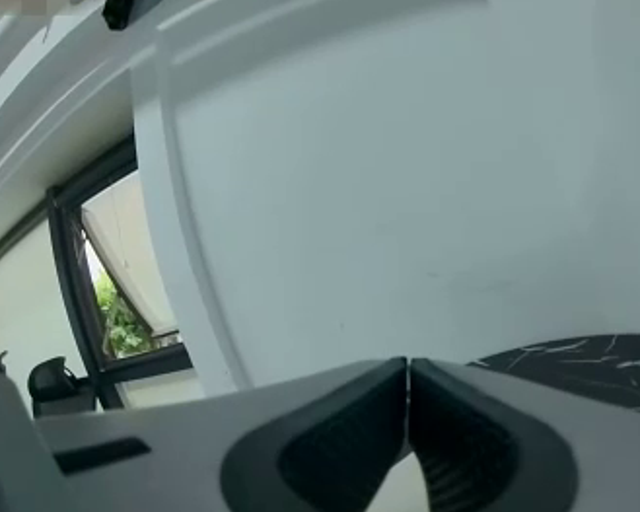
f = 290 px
Tell me how far it is between pixel x=176, y=78 and pixel x=209, y=263. Use inches.
21.2
How far off is pixel x=341, y=261 from whoever took this picture in inches?
27.3
Please verify whether the lens is less than 9 in from pixel x=493, y=2. Write 1 for yes and 0 for no.
0
